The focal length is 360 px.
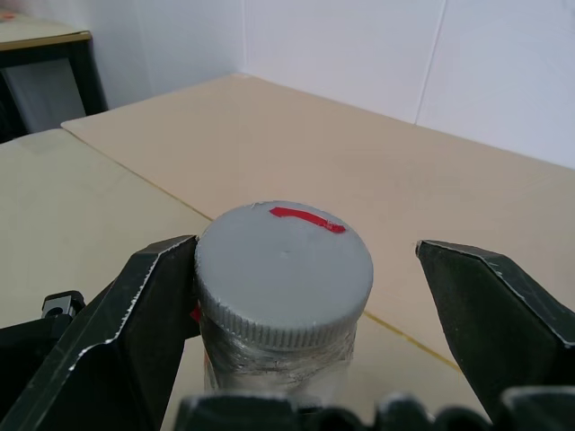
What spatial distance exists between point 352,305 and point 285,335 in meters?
0.020

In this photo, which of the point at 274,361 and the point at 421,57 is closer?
the point at 274,361

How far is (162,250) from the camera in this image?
0.075m

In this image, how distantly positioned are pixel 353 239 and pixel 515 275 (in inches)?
1.53

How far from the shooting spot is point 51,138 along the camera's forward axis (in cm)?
53.5

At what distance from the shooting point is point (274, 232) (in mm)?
90

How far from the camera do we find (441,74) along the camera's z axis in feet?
1.829

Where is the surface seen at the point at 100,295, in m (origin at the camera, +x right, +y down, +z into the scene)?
(-0.032, 0.015, 0.064)

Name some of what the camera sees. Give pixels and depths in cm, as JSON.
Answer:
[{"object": "grey lid", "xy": [283, 270], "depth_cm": 8.0}]

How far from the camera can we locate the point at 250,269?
8.0cm

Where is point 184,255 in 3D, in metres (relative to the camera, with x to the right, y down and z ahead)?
(-0.022, 0.009, 0.082)

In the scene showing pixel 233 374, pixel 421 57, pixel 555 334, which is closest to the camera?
pixel 555 334

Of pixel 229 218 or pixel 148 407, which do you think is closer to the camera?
pixel 148 407

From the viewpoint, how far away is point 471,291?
0.248ft

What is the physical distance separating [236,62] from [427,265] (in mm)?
807

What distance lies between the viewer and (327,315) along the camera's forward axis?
0.245 ft

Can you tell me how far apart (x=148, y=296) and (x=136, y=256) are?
0.012 m

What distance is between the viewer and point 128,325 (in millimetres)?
58
